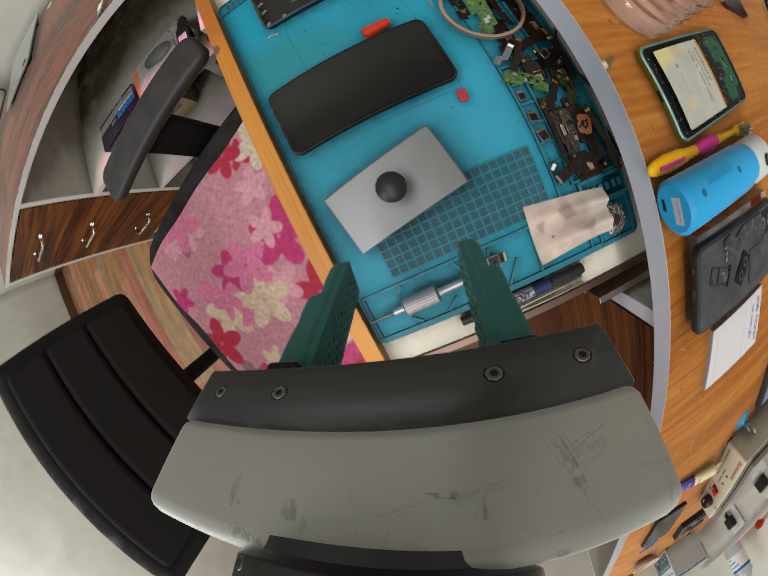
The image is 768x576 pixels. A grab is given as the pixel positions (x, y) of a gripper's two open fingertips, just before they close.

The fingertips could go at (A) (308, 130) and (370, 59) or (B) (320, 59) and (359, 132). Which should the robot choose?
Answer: B

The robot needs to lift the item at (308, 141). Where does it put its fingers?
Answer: [[339, 49], [381, 122]]

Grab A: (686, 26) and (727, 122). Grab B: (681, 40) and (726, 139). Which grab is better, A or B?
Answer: A

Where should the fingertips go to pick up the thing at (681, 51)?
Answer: [[676, 28], [721, 126]]

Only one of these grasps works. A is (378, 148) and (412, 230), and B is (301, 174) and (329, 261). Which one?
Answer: A

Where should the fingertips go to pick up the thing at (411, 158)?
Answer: [[367, 153], [423, 228]]

